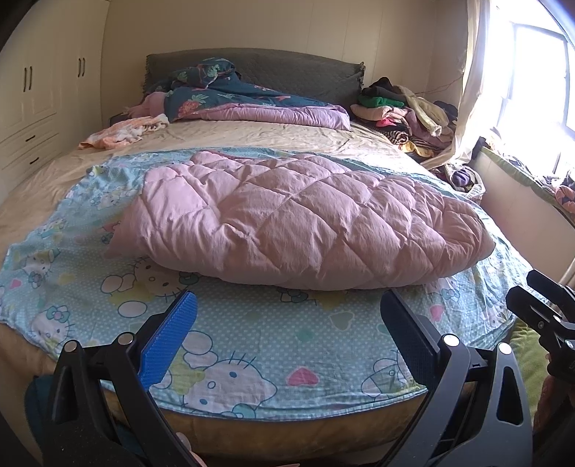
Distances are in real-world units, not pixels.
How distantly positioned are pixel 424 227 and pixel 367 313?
14.4cm

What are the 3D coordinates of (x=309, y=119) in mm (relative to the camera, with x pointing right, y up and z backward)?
(137, 709, -1275)

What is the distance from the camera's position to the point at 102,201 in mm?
392

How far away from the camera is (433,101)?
70.80 inches

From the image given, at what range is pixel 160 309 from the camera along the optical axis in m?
0.223

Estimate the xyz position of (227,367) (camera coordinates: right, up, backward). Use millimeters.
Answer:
(-61, -136, -195)

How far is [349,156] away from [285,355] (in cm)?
81.5

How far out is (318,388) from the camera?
192 millimetres

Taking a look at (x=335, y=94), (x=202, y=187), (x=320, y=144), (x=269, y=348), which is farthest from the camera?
(x=335, y=94)

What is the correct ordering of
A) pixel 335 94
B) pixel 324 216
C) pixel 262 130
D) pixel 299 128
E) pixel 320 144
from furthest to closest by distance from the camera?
pixel 335 94
pixel 299 128
pixel 262 130
pixel 320 144
pixel 324 216

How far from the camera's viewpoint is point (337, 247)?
241mm

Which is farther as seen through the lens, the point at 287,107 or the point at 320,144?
the point at 287,107

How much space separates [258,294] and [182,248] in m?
0.110

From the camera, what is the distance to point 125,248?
0.663 ft

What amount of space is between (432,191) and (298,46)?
220.6 cm

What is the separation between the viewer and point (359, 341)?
0.235 metres

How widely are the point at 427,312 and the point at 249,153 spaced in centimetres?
63.8

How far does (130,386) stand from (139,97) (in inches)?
105.58

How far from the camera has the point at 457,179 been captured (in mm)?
1350

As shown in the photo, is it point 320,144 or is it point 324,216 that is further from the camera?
point 320,144

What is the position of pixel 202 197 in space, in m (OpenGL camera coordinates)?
(-0.105, 0.045, -0.264)

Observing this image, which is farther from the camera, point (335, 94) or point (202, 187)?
point (335, 94)

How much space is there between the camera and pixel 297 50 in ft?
5.634
